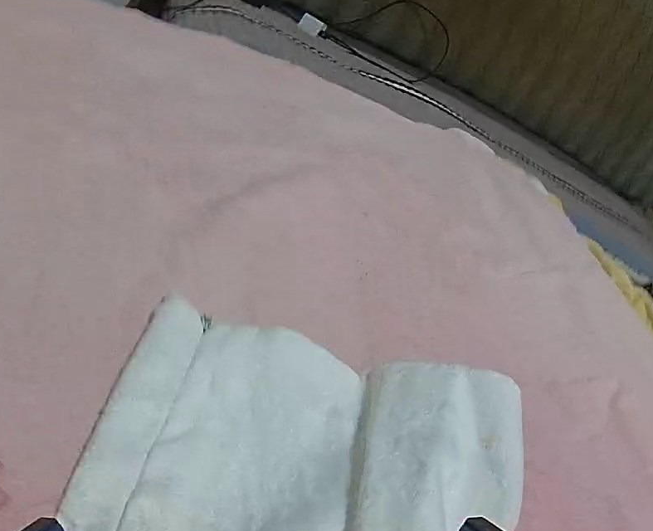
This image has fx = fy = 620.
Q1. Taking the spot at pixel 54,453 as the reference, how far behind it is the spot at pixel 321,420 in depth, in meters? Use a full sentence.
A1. Relative to the spot at pixel 54,453, the spot at pixel 321,420 is further back by 0.055 metres.

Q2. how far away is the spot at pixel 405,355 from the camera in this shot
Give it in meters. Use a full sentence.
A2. The photo places the spot at pixel 405,355 at a depth of 0.251 metres.

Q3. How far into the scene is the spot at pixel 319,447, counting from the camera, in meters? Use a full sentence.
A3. The spot at pixel 319,447 has a depth from the camera of 0.183 metres.

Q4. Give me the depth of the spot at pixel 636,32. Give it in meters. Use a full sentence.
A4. In this image, the depth of the spot at pixel 636,32 is roughly 1.400 metres.

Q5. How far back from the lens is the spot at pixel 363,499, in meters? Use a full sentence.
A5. The z-distance from the camera to the spot at pixel 363,499 is 0.169 metres.

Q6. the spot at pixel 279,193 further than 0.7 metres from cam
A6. No

